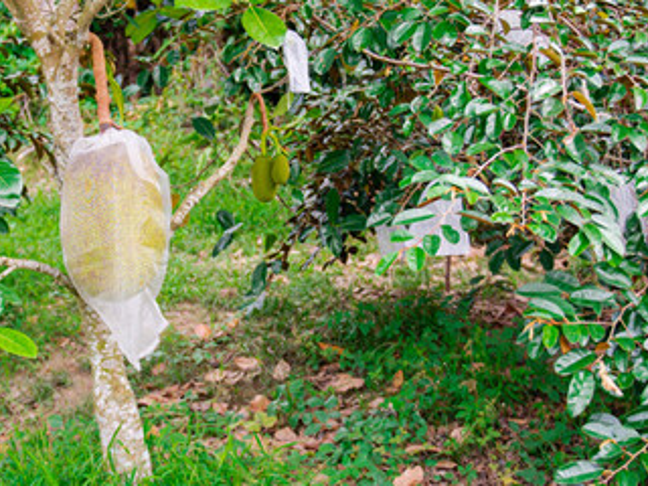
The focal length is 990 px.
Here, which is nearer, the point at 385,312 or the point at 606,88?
the point at 606,88

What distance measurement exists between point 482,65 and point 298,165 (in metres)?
1.05

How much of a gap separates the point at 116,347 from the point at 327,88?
950 millimetres

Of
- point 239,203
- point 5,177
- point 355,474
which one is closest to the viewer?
point 5,177

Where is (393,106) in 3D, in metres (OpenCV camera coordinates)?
(0.16, -0.32, 2.34)

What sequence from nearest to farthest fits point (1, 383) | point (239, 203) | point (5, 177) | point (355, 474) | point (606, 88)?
point (5, 177) → point (606, 88) → point (355, 474) → point (1, 383) → point (239, 203)

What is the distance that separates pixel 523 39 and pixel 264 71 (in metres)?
0.56

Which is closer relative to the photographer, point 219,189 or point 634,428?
point 634,428

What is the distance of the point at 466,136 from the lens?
6.17 feet

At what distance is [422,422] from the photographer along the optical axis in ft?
8.74

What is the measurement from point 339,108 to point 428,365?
2.70 feet

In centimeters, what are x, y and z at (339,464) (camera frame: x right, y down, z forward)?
(3, 57, 255)

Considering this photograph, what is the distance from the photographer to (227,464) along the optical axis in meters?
2.35

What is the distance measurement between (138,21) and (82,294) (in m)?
0.69

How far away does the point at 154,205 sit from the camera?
1.86 metres

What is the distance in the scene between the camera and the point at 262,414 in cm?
275

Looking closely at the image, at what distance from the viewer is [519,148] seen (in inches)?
68.7

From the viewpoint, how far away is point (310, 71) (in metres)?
2.44

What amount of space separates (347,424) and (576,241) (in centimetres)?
125

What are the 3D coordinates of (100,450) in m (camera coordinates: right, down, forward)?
(-0.54, 0.50, 2.34)

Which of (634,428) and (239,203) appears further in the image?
(239,203)

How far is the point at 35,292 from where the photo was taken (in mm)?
3694

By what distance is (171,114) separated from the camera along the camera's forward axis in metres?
5.00
